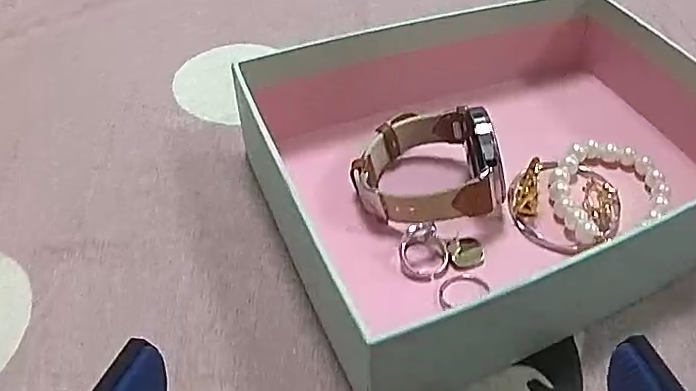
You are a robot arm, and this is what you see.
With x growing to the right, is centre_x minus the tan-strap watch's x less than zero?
Yes
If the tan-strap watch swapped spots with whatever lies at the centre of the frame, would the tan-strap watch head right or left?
Left
